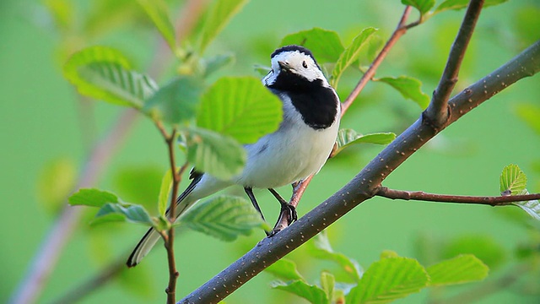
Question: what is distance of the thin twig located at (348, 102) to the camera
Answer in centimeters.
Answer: around 52.6 cm

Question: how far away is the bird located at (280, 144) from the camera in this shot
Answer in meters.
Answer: around 0.571 m

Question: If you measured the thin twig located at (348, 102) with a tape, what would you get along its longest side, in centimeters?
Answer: around 13.4 cm

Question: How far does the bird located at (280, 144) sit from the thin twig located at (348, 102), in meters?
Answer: around 0.061 m

